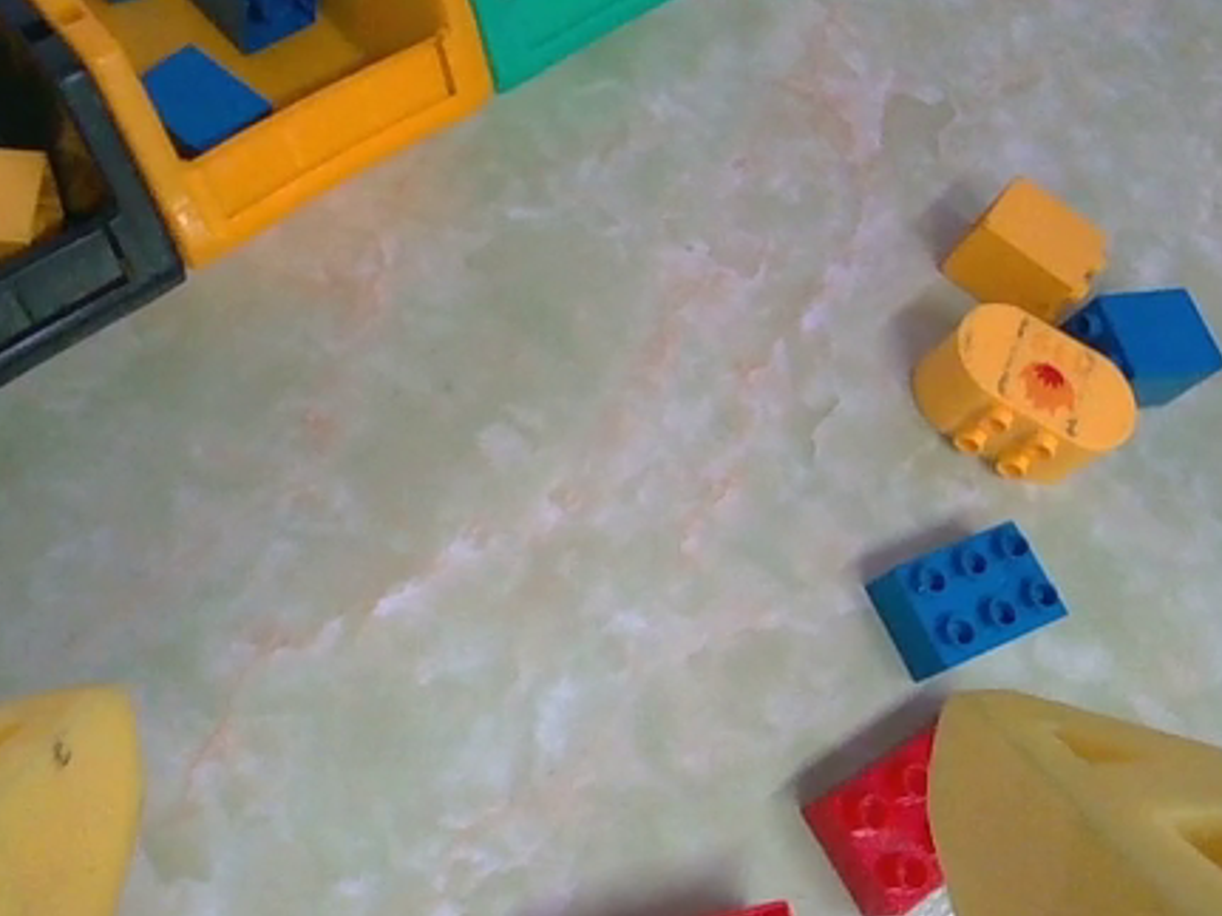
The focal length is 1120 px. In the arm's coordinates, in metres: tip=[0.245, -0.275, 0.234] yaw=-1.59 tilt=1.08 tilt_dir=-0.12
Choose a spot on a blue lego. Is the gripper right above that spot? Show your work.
Blue lego: at (968, 599)
Spot straight below the gripper: (368, 898)
Offset right in the image ≈ 0.169 m
Offset up in the image ≈ 0.083 m
Image right, in the arm's axes = (cos(yaw), sin(yaw)) = (cos(-1.59), sin(-1.59)) = (-0.019, -1.000)
Image up, in the arm's axes = (-sin(yaw), cos(yaw)) = (1.000, -0.019)
Move = offset right × image right + offset up × image up = 0.169 × (-0.019, -1.000) + 0.083 × (1.000, -0.019) = (0.080, -0.171) m
New position = tip + move = (0.245, -0.275) + (0.080, -0.171) = (0.325, -0.446) m
Distance to move = √(0.080² + (-0.171)²) = 0.189 m
Lined up (within 0.02 m)? 0.189 ≥ 0.02, so no
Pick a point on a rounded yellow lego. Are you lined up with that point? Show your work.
Rounded yellow lego: at (1024, 389)
Spot straight below the gripper: (368, 898)
Offset right in the image ≈ 0.194 m
Offset up in the image ≈ 0.150 m
Image right, in the arm's axes = (cos(yaw), sin(yaw)) = (cos(-1.59), sin(-1.59)) = (-0.019, -1.000)
Image up, in the arm's axes = (-sin(yaw), cos(yaw)) = (1.000, -0.019)
Move = offset right × image right + offset up × image up = 0.194 × (-0.019, -1.000) + 0.150 × (1.000, -0.019) = (0.146, -0.197) m
New position = tip + move = (0.245, -0.275) + (0.146, -0.197) = (0.391, -0.472) m
Distance to move = √(0.146² + (-0.197)²) = 0.245 m
Lined up (within 0.02 m)? 0.245 ≥ 0.02, so no
